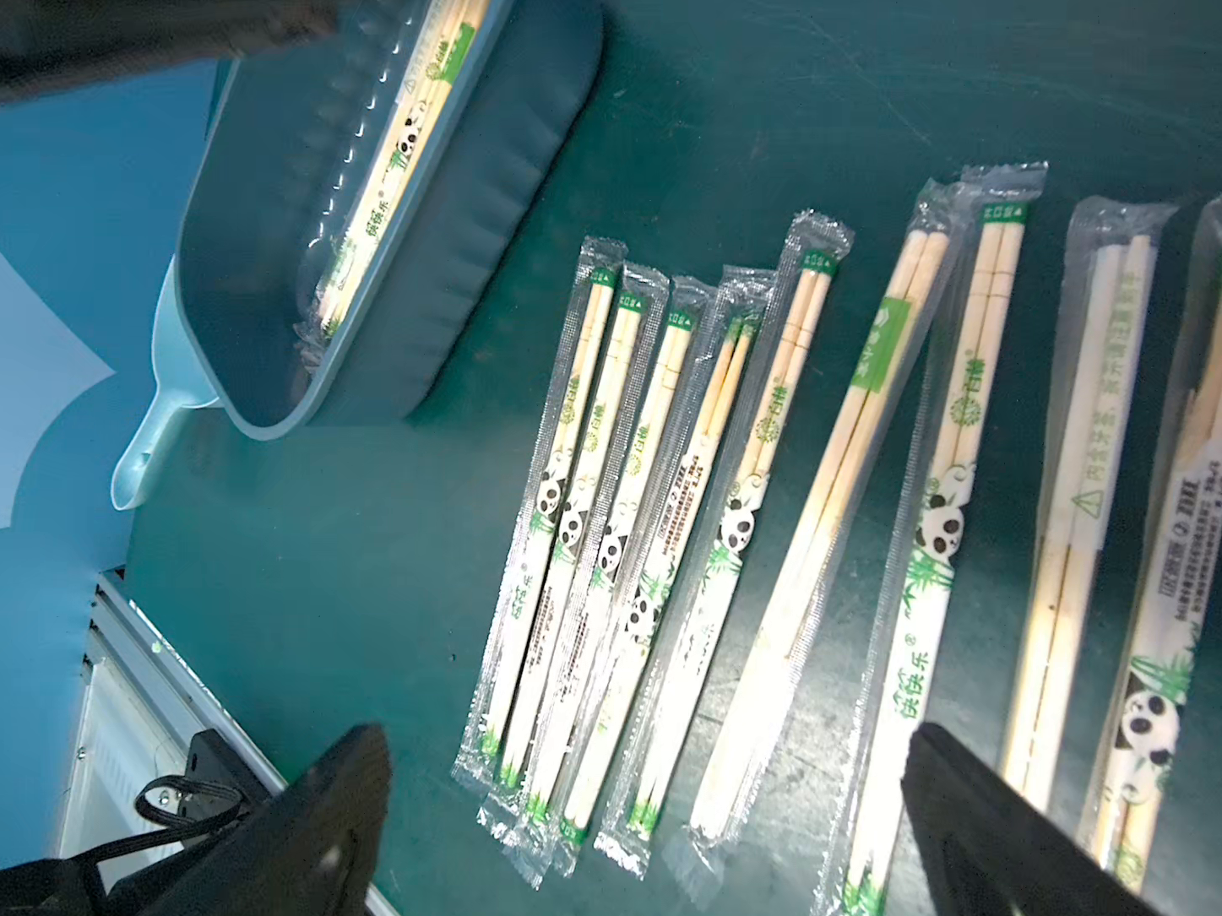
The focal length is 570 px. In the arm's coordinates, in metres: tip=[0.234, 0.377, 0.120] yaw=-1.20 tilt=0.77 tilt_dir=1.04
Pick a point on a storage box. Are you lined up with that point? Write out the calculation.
Storage box: pixel (492, 230)
Where the gripper would land, going straight down: (803, 655)
Offset right in the image ≈ -0.126 m
Offset up in the image ≈ 0.158 m
Image right, in the arm's axes = (cos(yaw), sin(yaw)) = (cos(-1.20), sin(-1.20)) = (0.362, -0.932)
Image up, in the arm's axes = (-sin(yaw), cos(yaw)) = (0.932, 0.362)
Move = offset right · image right + offset up · image up = -0.126 · (0.362, -0.932) + 0.158 · (0.932, 0.362) = (0.102, 0.175) m
Target = tip + move = (0.234, 0.377) + (0.102, 0.175) = (0.336, 0.552) m
Distance to move = √(0.102² + 0.175²) = 0.203 m
Lined up (within 0.02 m)? 0.203 ≥ 0.02, so no
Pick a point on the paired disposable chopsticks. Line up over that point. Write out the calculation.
Paired disposable chopsticks: pixel (931, 529)
Where the gripper would land, going straight down: (803, 655)
Offset right in the image ≈ 0.039 m
Offset up in the image ≈ 0.039 m
Image right, in the arm's axes = (cos(yaw), sin(yaw)) = (cos(-1.20), sin(-1.20)) = (0.362, -0.932)
Image up, in the arm's axes = (-sin(yaw), cos(yaw)) = (0.932, 0.362)
Move = offset right · image right + offset up · image up = 0.039 · (0.362, -0.932) + 0.039 · (0.932, 0.362) = (0.050, -0.022) m
Target = tip + move = (0.234, 0.377) + (0.050, -0.022) = (0.284, 0.355) m
Distance to move = √(0.050² + (-0.022)²) = 0.055 m
Lined up before the move (within 0.02 m)? 0.055 ≥ 0.02, so no
